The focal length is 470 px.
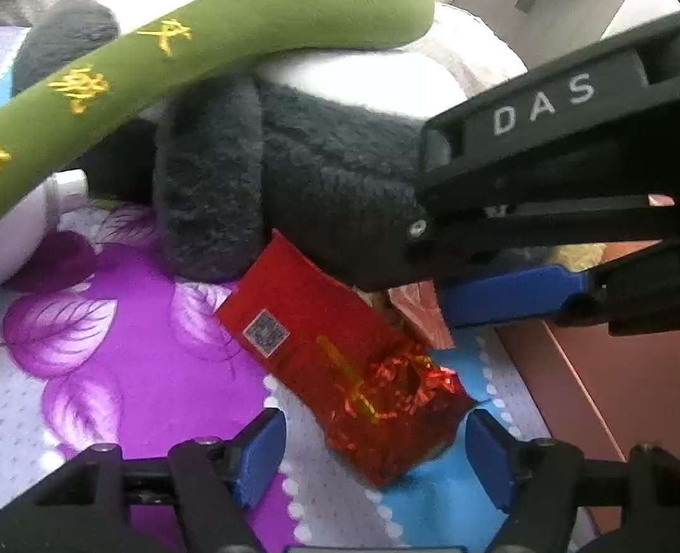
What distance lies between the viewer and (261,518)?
137 mm

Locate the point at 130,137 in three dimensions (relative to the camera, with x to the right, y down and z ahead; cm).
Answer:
(-8.7, -5.8, 17.4)

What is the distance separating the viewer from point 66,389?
0.137 metres

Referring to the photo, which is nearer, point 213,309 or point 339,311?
point 339,311

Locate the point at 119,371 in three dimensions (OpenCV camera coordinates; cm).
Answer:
(-7.9, 3.2, 15.2)

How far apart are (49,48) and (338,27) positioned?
134 mm

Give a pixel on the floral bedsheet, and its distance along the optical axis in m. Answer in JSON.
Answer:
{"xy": [146, 317], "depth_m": 0.173}

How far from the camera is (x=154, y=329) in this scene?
0.562ft

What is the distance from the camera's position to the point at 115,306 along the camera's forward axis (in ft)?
0.557

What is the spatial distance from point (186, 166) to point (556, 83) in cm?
14.3

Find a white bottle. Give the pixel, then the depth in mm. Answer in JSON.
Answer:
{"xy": [21, 228], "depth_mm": 142}

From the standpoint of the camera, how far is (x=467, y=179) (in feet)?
0.269

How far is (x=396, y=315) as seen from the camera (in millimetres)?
167

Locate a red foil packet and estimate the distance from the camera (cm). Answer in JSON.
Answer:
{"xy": [333, 348], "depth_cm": 17.0}

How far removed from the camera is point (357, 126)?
0.179 m

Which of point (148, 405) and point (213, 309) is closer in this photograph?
point (148, 405)

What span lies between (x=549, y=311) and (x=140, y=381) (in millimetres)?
147

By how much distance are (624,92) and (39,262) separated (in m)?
0.200

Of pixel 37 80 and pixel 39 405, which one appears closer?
pixel 39 405

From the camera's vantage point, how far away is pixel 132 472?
0.293ft
